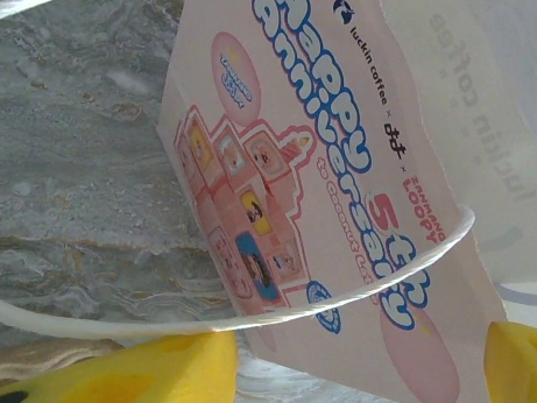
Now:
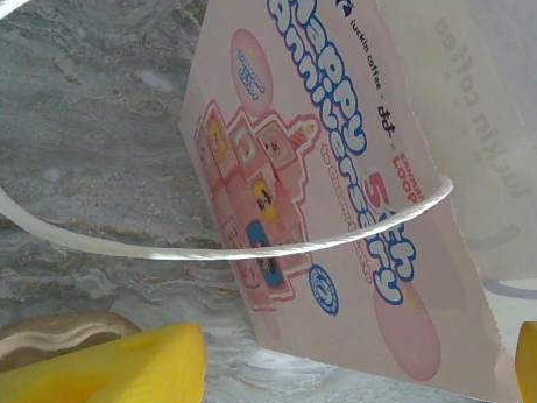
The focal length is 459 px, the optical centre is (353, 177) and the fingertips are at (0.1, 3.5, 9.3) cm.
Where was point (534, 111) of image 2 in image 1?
out of view
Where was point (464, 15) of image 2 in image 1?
[461, 10]
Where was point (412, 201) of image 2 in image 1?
[426, 227]
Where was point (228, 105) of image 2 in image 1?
[212, 112]
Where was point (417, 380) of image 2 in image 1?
out of view
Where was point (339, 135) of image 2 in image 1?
[338, 150]
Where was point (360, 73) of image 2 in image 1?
[362, 86]
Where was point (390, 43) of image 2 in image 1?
[399, 56]
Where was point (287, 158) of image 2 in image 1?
[279, 171]
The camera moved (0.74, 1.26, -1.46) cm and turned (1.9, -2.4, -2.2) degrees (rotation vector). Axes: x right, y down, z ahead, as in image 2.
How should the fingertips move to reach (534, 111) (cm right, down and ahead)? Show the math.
In image 1: out of view, so can't triangulate
Depth by eye ≈ 22.0 cm
Right of the camera = (x − centre x) × depth ÷ focal length = (534 − 353) × 22.0 ÷ 459 = 8.7 cm
Down from the camera = (y − centre y) × depth ÷ focal length = (111 − 177) × 22.0 ÷ 459 = -3.2 cm
Offset = (right, down, depth) − fingertips = (8.7, -3.2, 22.0) − (0.1, 3.5, 9.3) = (8.6, -6.7, 12.7) cm
Would closing now pinch that exact spot? no
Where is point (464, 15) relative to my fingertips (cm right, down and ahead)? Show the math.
In image 1: (461, 10)
Lens distortion: small
With the camera's turn undone = (461, 10) rotated by (-1.9, 2.4, 2.2) degrees = (486, 30)
Parallax in x = 486 − 464 = 22 px
Pixels from centre = 486 − 353 = 133 px
Depth = (focal length × move right − pixels from centre × move ahead) ÷ parallax = (459 × 0.74 − 133 × (-1.46)) ÷ 22 = (339.66 − (-194.18)) ÷ 22 = 533.84 ÷ 22 = 24.3 cm
Right of the camera = (x − centre x) × depth ÷ focal length = (464 − 353) × 24.3 ÷ 459 = 5.9 cm
Down from the camera = (y − centre y) × depth ÷ focal length = (15 − 177) × 24.3 ÷ 459 = -8.6 cm
Offset = (right, down, depth) − fingertips = (5.9, -8.6, 24.3) − (0.1, 3.5, 9.3) = (5.8, -12.1, 15.0) cm
Would closing now pinch that exact spot? no
